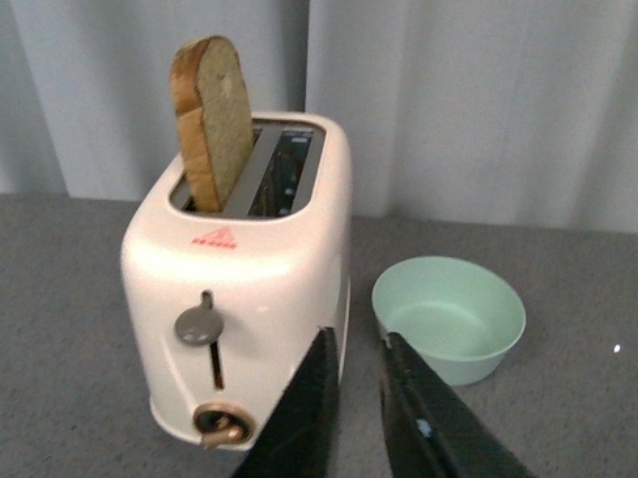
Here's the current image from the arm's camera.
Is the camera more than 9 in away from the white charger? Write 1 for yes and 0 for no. no white charger visible
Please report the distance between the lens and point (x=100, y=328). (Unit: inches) 17.7 in
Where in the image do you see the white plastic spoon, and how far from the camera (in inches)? not in frame
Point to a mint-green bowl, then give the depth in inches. (x=450, y=315), 18.5 in
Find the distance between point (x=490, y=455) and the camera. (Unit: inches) 2.6 in
